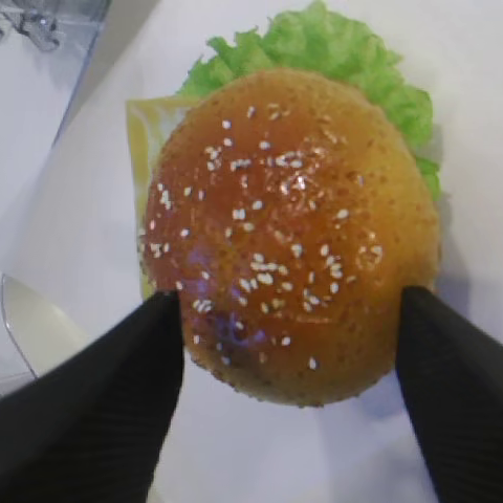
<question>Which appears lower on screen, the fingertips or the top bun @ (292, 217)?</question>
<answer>the fingertips</answer>
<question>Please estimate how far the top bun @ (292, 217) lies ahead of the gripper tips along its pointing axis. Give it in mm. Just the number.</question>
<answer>7</answer>
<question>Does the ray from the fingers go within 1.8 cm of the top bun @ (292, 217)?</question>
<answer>nope</answer>
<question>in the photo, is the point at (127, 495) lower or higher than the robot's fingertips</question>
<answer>lower</answer>
